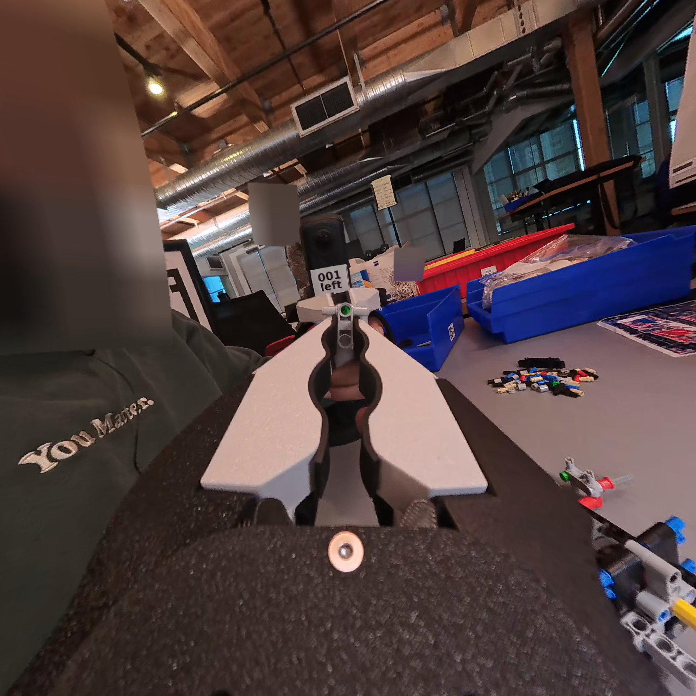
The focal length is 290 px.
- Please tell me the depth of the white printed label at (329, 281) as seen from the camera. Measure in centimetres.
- Roughly 31.3 cm.
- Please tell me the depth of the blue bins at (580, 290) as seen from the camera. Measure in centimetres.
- Roughly 46.2 cm.
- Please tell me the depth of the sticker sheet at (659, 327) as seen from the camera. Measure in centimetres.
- Roughly 38.8 cm.
